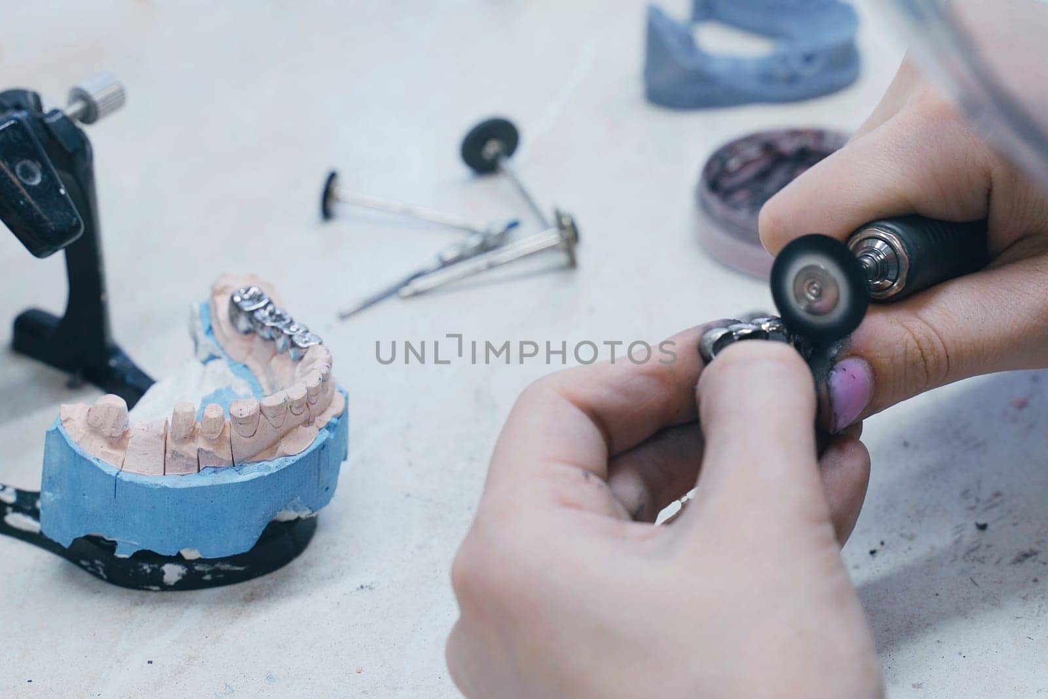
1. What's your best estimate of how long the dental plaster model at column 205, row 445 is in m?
0.070 m.
